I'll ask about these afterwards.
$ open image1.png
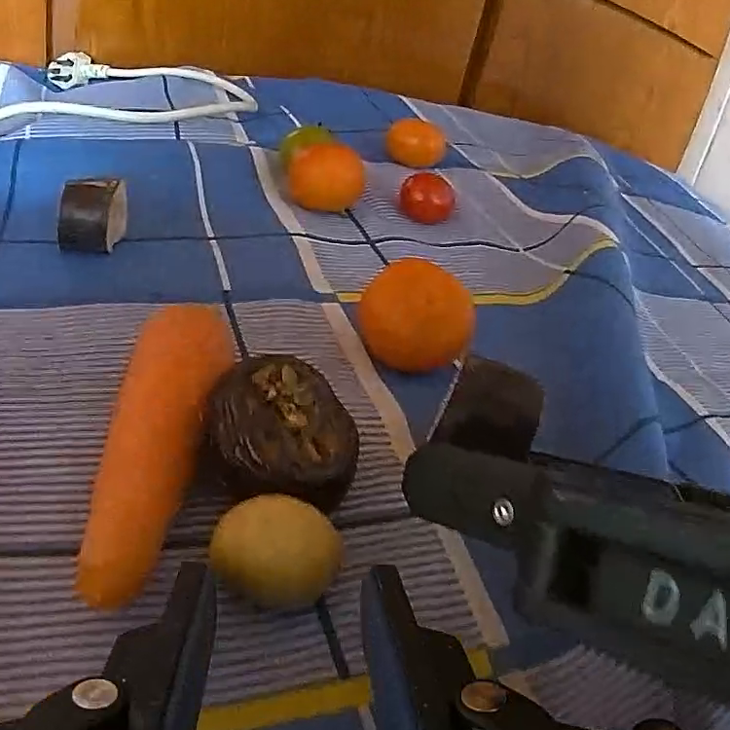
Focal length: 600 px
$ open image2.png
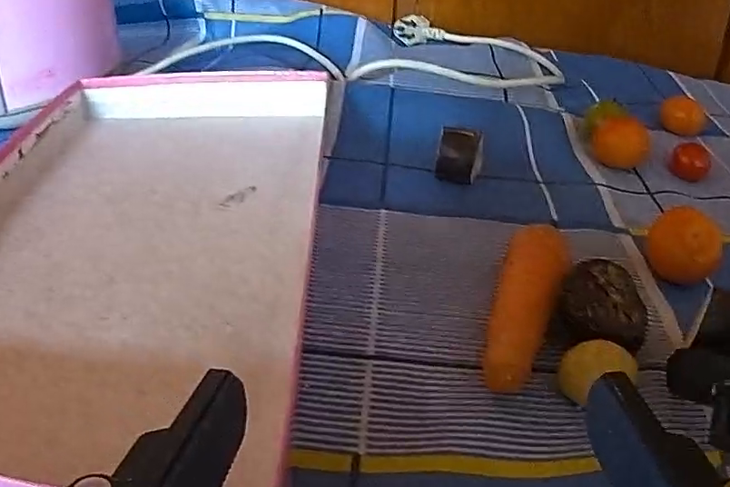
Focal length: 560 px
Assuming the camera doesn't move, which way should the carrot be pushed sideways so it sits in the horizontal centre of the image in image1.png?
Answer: right
